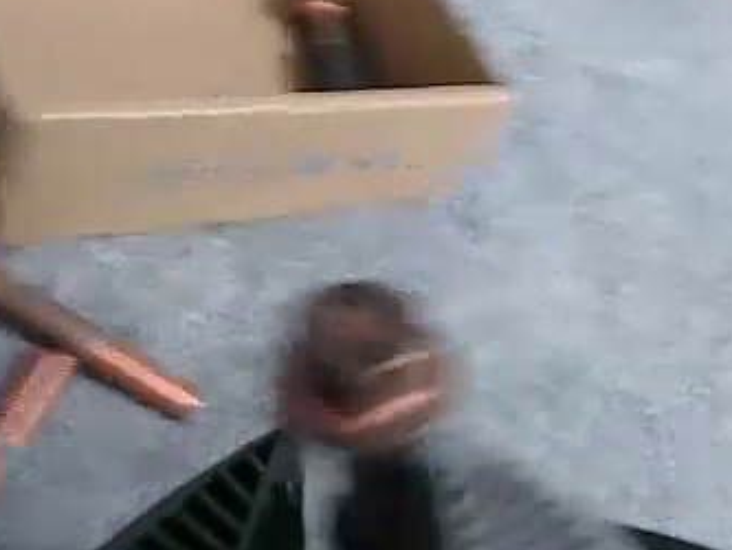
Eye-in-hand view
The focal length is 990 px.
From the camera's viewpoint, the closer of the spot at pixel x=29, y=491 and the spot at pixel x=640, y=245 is the spot at pixel x=29, y=491.
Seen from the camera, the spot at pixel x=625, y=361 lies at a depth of 29.9 cm.
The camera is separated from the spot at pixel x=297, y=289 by 25.6 cm.
